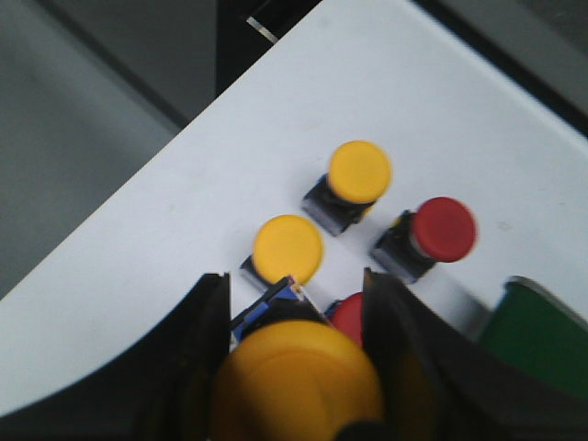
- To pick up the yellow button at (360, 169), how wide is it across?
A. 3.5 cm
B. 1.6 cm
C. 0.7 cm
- A.
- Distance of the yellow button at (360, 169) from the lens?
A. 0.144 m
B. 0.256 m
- B.
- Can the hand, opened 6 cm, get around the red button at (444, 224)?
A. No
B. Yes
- B.
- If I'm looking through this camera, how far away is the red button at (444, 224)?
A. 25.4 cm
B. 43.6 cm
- A.
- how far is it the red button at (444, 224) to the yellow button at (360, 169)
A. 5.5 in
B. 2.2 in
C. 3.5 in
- B.
